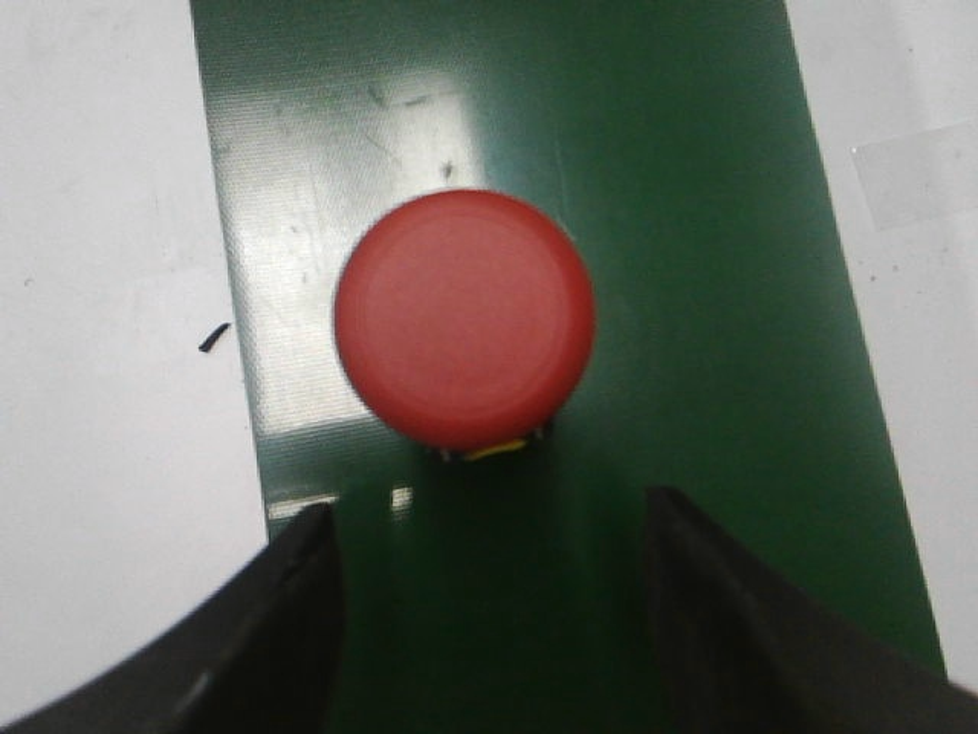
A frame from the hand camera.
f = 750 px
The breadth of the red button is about 34 millimeters.
